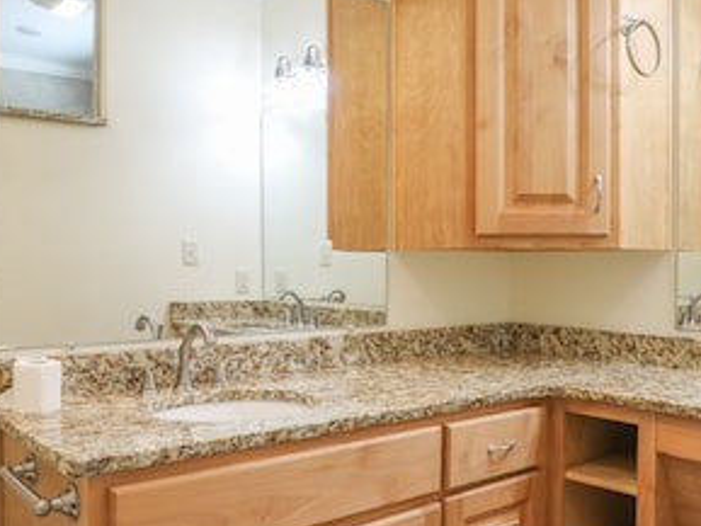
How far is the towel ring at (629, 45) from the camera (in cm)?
202.3
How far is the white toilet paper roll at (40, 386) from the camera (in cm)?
147.3
